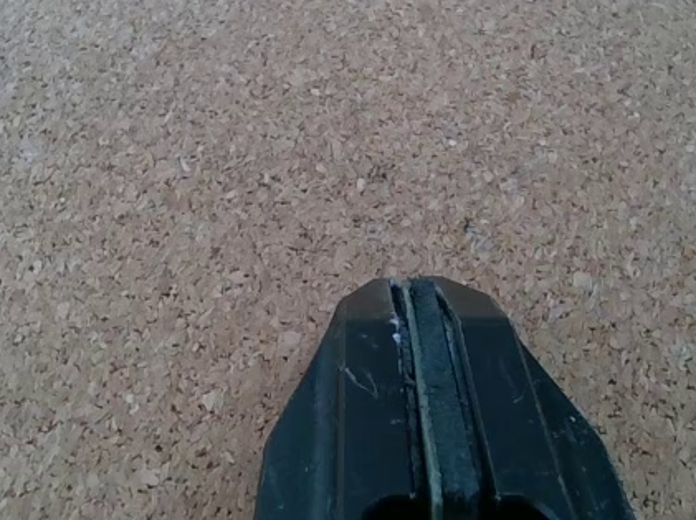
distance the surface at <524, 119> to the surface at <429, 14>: 1.5 inches
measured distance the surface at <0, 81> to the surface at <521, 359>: 5.0 inches
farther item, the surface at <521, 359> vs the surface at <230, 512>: the surface at <230, 512>
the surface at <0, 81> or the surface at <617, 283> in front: the surface at <617, 283>
